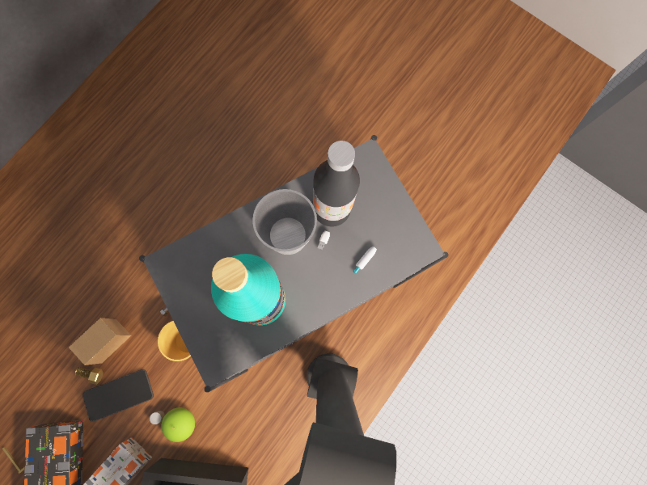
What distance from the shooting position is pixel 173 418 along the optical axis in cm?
107.6

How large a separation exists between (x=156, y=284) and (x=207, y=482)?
499 millimetres

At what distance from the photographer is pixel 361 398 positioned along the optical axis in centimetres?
115.7

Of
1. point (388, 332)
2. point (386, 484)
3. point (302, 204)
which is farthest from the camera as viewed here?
point (388, 332)

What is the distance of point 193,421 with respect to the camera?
1.10 metres

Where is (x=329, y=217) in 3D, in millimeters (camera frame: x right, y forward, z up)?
(9, 712, 36)

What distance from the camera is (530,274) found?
1.98 meters

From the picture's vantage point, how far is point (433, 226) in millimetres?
1243

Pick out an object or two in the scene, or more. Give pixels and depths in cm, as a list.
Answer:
- bolt (90, 374): 111.9 cm
- bottle (336, 185): 60.0 cm
- phone (117, 395): 113.4 cm
- box (99, 341): 107.2 cm

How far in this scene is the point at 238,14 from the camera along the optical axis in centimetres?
134.0

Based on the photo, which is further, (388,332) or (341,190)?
(388,332)

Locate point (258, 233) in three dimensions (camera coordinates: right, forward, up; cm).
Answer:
(-8.7, 66.1, 1.2)

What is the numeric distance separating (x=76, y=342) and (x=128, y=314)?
0.14 m

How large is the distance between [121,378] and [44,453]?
0.678 ft

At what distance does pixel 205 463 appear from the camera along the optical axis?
1114 mm

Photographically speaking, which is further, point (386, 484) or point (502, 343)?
point (502, 343)

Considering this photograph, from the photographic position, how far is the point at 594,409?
188.3 cm

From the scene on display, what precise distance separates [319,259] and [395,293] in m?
0.50
